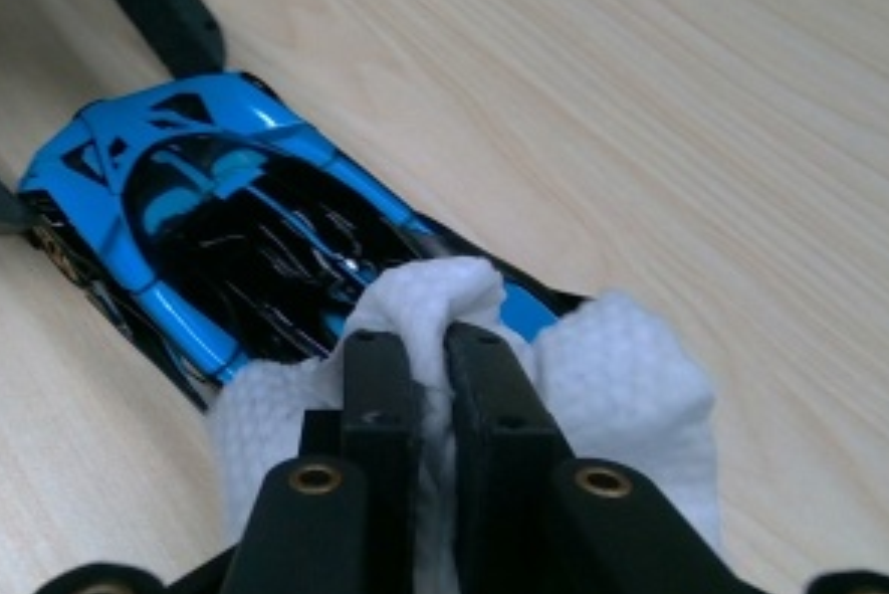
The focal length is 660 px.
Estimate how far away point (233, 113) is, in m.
0.16
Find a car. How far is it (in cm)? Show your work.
Pixel: (221, 227)
Edge pixels: (190, 399), (353, 160)
Span in the image = √((353 − 190)² + (399 − 160)²) = 289 px
Real span ≈ 6.7 cm
Depth = focal length × real span ÷ span in the image = 660 × 6.7 ÷ 289 = 15.3 cm
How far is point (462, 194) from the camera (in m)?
0.18
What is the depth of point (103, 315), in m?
0.15
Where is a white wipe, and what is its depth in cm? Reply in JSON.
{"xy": [625, 390], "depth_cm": 8.9}
